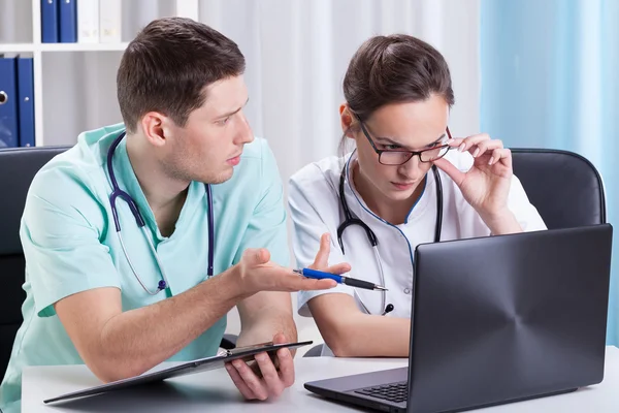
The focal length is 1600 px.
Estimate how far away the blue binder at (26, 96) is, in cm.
462.8
